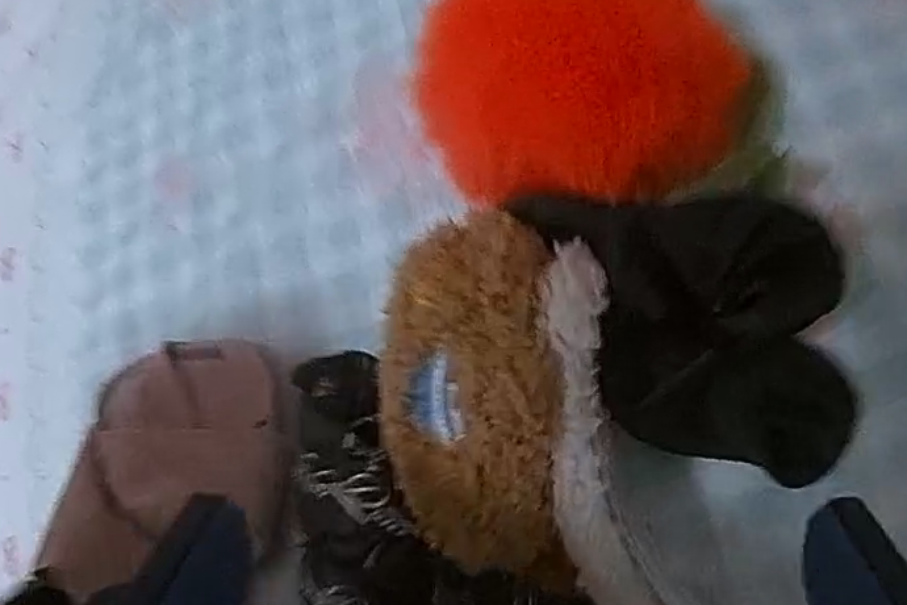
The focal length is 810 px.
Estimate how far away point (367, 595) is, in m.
0.157
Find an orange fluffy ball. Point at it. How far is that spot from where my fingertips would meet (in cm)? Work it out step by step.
Where the fingertips would meet: pixel (523, 503), depth ≈ 12.9 cm
Orange fluffy ball: pixel (573, 62), depth ≈ 16.9 cm
Forward = object depth − fingertip depth = 16.9 − 12.9 = 4.0 cm
Right of the fingertips ≈ 1.1 cm
Down from the fingertips ≈ -8.3 cm
Distance = √(forward² + right² + down²) = √(4.0² + 1.1² + (-8.3)²) = 9.3 cm
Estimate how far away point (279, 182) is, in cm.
24.8
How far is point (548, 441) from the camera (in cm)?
14.0
